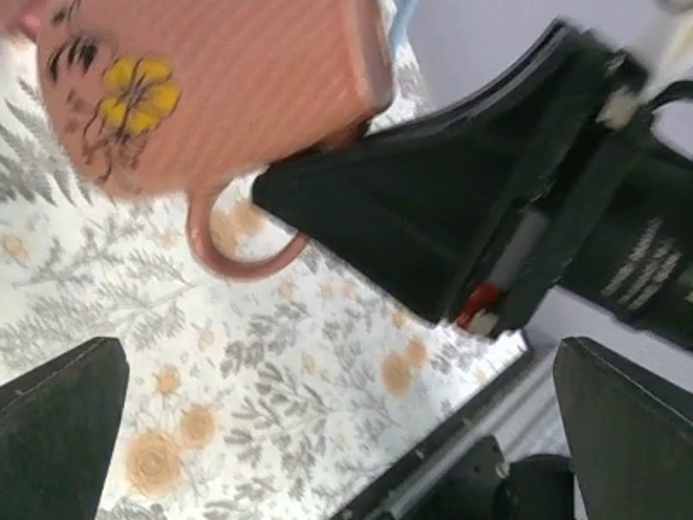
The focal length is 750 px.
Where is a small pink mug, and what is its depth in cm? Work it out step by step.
Pixel: (215, 59)
Opposite edges: (56, 134), (385, 105)
Size in the image = sqrt((385 - 56)^2 + (134 - 105)^2) = 330 px
Real size: about 10.8 cm
Distance = focal length * real size / size in the image = 750 * 10.8 / 330 = 24.5 cm
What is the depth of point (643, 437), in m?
0.10
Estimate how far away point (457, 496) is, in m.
0.65
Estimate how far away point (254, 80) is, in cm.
22.9
